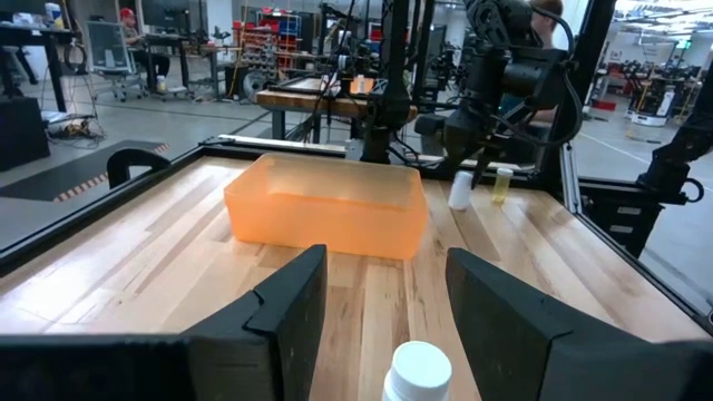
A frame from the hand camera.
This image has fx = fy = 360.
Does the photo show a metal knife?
No
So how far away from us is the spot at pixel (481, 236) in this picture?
Approximately 21.1 in
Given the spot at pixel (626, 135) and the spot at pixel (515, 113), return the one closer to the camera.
The spot at pixel (515, 113)
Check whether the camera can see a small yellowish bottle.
Yes
